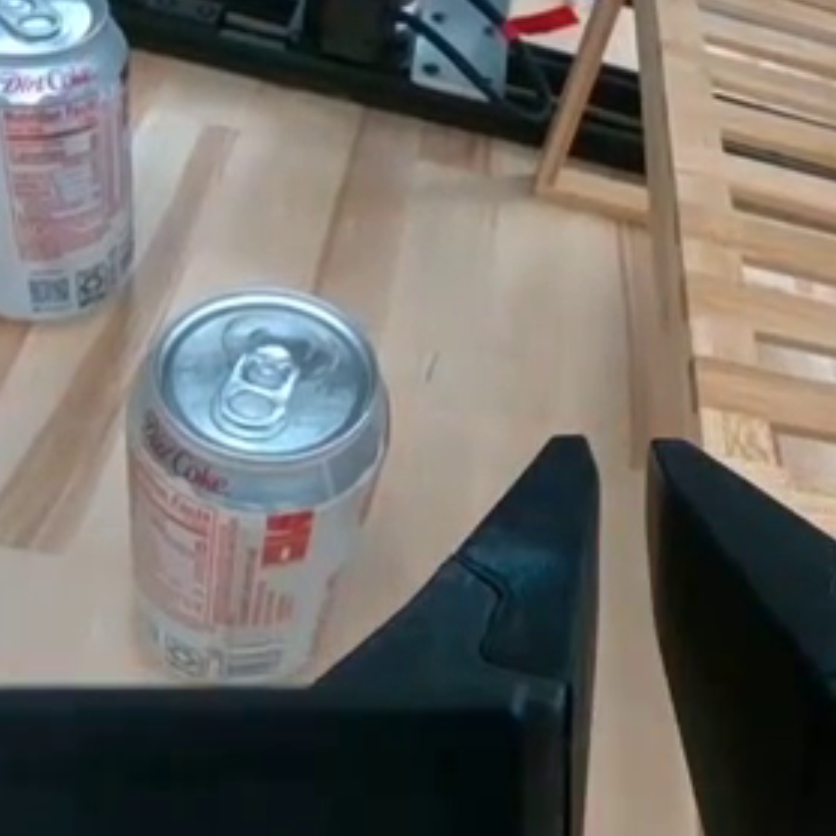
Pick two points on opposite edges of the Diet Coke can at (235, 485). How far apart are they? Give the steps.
Real span ≈ 5.9 cm
Edge pixels: (130, 485), (373, 485)
Span in the image = 373 - 130 = 243 px
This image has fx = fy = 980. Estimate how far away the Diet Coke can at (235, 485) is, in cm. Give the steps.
Distance = focal length · real span / span in the image = 980 · 5.9 / 243 = 23.8 cm
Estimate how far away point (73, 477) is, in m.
0.332
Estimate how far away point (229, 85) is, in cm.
49.8
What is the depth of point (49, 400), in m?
0.349
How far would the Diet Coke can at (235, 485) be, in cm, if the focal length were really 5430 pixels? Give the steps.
Distance = focal length · real span / span in the image = 5430 · 5.9 / 243 = 131.8 cm
